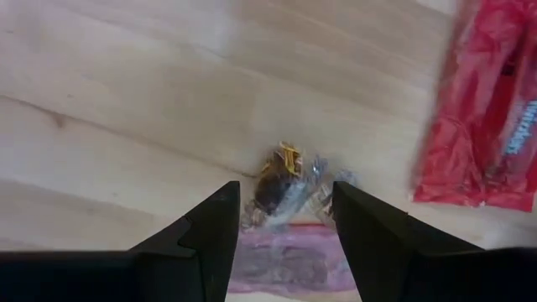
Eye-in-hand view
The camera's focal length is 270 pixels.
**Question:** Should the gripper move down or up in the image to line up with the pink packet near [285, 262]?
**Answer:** down

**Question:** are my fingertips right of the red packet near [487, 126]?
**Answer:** Nope

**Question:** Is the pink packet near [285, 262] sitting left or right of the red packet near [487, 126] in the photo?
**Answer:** left

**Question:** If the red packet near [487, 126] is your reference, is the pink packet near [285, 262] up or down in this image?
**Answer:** down

